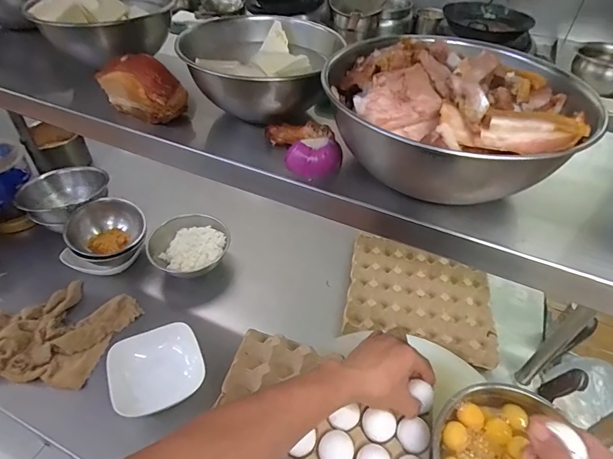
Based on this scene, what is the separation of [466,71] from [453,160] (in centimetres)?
6.7

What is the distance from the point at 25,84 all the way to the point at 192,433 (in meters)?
0.609

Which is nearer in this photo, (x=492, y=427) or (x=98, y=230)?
(x=492, y=427)

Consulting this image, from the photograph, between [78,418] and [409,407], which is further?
[78,418]

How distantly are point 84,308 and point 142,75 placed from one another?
618 mm

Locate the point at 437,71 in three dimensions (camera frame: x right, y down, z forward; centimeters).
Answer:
(10.1, -12.3, 30.6)

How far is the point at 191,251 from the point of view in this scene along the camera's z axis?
2.834 ft

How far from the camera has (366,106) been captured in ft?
0.982

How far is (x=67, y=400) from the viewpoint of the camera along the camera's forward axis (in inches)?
26.28

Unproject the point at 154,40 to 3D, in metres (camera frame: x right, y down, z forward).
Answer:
(-0.190, -0.236, 0.494)

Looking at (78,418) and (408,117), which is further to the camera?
(78,418)

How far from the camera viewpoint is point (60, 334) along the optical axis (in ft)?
2.420

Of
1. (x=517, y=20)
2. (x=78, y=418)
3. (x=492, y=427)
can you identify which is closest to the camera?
(x=492, y=427)

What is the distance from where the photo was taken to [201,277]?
85.8 cm

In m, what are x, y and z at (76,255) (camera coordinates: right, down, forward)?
(-0.495, 0.057, 0.847)

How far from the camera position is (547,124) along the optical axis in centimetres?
26.8

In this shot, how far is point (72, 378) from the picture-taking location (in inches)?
27.90

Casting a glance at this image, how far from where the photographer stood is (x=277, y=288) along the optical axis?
89.2 cm

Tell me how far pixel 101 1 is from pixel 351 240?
65.0 centimetres

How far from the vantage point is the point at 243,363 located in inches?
23.17

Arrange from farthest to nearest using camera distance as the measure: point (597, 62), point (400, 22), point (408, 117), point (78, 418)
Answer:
point (400, 22) → point (597, 62) → point (78, 418) → point (408, 117)

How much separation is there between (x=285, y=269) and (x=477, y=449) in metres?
0.541

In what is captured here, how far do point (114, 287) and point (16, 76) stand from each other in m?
0.453
